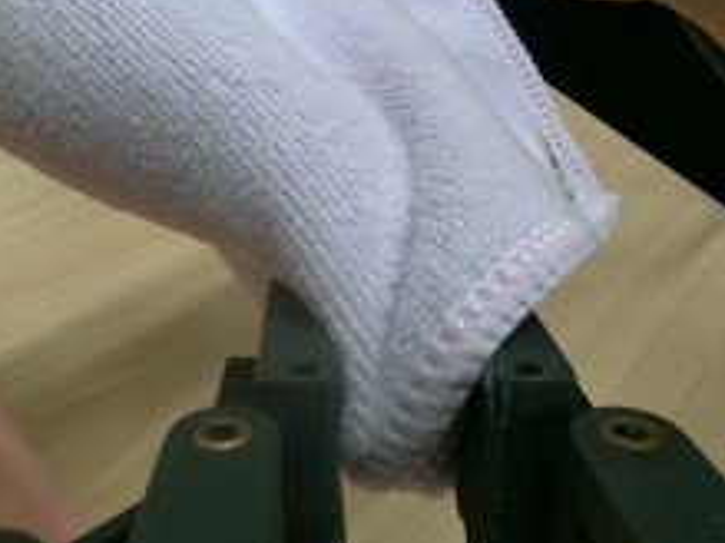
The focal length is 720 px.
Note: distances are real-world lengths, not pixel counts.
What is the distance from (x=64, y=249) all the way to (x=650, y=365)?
1.094 feet

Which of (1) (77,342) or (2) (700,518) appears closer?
(2) (700,518)

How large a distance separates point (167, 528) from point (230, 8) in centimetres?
6.8

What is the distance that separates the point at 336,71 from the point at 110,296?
25.1 cm

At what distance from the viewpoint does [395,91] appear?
0.102 m

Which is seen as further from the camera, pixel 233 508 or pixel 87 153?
pixel 87 153

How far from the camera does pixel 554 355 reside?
3.32 inches

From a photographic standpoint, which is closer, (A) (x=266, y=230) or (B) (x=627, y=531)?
(B) (x=627, y=531)

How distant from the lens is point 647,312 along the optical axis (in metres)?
0.473

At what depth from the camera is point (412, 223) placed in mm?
93

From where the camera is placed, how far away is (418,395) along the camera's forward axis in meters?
0.086

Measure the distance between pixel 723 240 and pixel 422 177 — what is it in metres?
0.561

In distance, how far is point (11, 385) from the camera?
0.276m

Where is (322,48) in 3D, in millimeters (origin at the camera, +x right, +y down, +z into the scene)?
(-6, -33, 107)

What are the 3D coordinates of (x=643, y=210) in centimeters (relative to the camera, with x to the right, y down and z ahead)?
(21.7, -4.7, 57.0)

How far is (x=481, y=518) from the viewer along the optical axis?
3.28 inches

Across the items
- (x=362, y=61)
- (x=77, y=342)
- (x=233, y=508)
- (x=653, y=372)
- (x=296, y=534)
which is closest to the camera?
(x=233, y=508)

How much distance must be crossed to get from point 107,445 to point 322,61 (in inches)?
8.56

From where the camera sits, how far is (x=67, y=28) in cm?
8.8

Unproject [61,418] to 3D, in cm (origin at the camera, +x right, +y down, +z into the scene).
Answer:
(-11.8, 5.8, 27.4)

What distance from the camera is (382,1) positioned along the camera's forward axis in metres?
0.116

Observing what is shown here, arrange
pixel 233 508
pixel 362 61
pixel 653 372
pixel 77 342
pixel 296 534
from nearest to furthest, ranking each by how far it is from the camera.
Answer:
pixel 233 508 → pixel 296 534 → pixel 362 61 → pixel 77 342 → pixel 653 372
